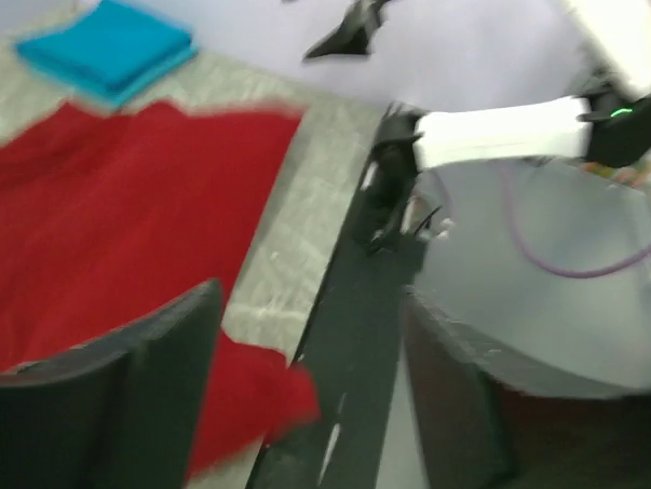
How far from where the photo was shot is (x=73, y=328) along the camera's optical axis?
46.6 centimetres

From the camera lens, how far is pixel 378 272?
0.595 meters

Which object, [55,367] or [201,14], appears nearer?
[55,367]

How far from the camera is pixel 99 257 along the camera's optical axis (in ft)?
1.721

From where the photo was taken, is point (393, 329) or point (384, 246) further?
point (384, 246)

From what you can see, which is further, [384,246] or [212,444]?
[384,246]

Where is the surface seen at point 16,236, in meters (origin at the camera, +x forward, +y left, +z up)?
(0.520, 0.384, 0.009)

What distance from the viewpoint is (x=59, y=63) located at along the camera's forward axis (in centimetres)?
69.3

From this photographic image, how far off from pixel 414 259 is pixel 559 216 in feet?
1.037

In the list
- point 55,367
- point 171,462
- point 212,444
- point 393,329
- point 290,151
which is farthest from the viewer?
point 290,151

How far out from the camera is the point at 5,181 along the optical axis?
0.564 m

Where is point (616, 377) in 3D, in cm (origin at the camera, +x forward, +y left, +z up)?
(56.0, -39.1, -17.8)

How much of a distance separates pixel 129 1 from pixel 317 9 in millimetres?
409

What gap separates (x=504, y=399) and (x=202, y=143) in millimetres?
687

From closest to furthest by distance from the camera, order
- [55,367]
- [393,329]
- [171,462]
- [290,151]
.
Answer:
[55,367], [171,462], [393,329], [290,151]

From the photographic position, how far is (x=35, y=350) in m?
0.444

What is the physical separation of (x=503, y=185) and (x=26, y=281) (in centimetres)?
74.3

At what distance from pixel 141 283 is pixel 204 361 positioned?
429mm

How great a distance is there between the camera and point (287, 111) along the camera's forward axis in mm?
751

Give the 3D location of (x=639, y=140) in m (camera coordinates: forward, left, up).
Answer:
(0.459, -0.346, 0.114)

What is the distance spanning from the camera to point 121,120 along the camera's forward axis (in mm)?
685

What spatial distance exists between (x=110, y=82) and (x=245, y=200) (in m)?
0.308

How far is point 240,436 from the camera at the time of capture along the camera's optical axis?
429 mm
